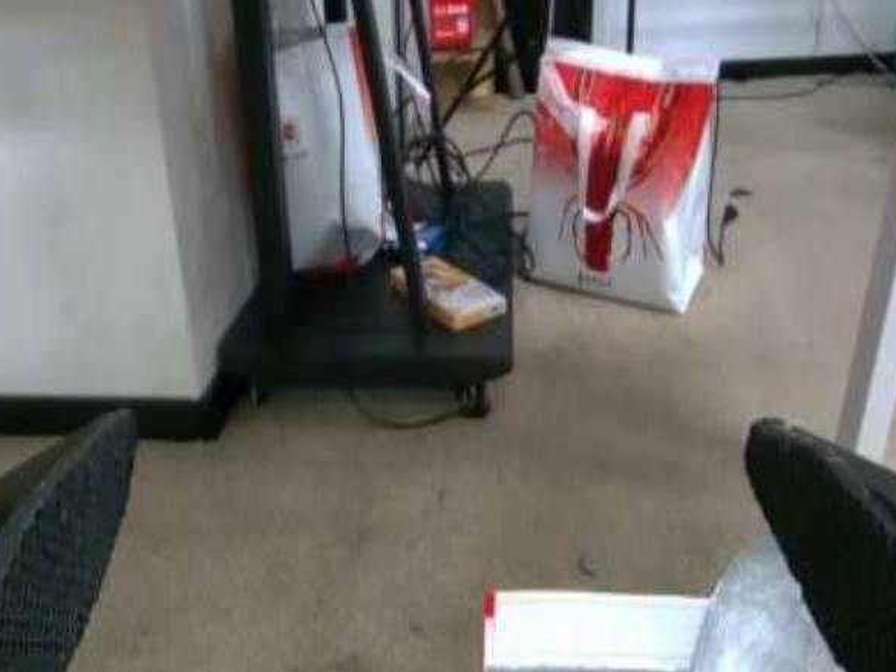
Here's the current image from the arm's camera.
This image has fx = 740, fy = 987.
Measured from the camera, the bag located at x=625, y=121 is 116.6 cm away.
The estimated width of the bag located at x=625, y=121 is 28.1 cm.
